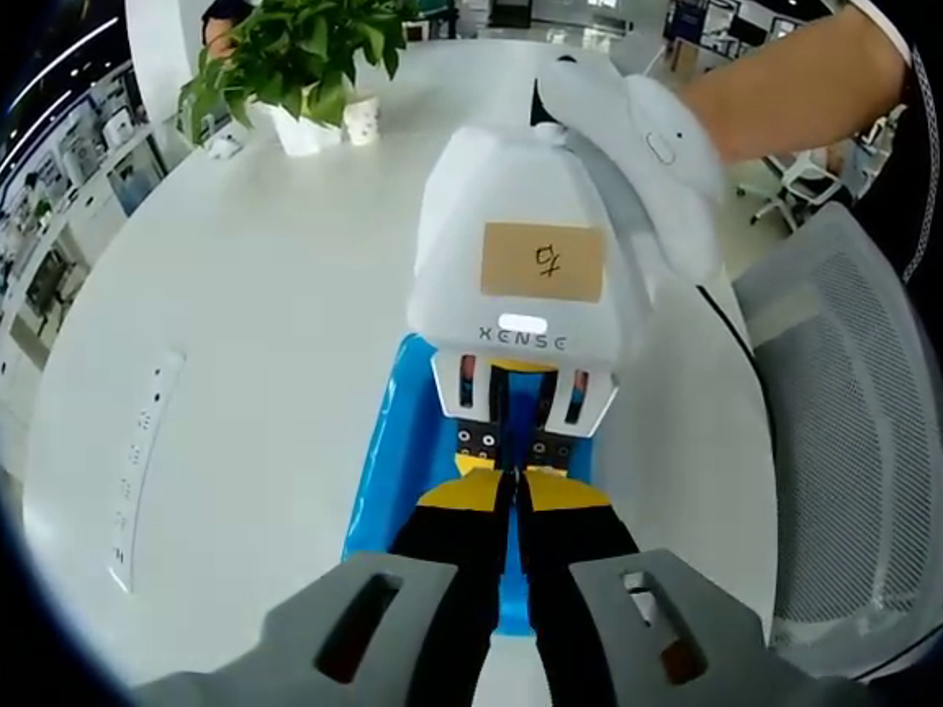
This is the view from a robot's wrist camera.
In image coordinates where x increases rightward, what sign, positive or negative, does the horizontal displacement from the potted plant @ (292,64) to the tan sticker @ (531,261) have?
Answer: Positive
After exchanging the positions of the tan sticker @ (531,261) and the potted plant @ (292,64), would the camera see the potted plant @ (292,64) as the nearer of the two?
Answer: Yes
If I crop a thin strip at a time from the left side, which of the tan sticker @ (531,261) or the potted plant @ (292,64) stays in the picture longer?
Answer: The tan sticker
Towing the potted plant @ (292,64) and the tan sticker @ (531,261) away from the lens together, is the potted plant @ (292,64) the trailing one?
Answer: No
